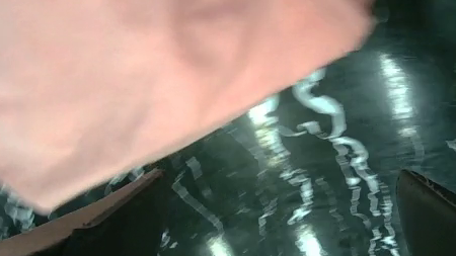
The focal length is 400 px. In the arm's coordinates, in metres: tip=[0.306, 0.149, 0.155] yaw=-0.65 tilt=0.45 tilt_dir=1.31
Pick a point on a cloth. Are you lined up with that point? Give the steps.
Cloth: pixel (133, 13)
Going straight down, the gripper lands at: (320, 69)
Offset right in the picture ≈ -0.123 m
Offset up in the picture ≈ 0.037 m
Picture right, in the arm's axes = (cos(yaw), sin(yaw)) = (cos(-0.65), sin(-0.65)) = (0.796, -0.605)
Picture up, in the arm's axes = (-sin(yaw), cos(yaw)) = (0.605, 0.796)
Move = offset right * picture right + offset up * picture up = -0.123 * (0.796, -0.605) + 0.037 * (0.605, 0.796) = (-0.076, 0.104) m
New position = tip + move = (0.306, 0.149) + (-0.076, 0.104) = (0.230, 0.253) m
Length of the move = sqrt((-0.076)^2 + 0.104^2) = 0.129 m
Lined up (within 0.02 m)? 0.129 >= 0.02, so no
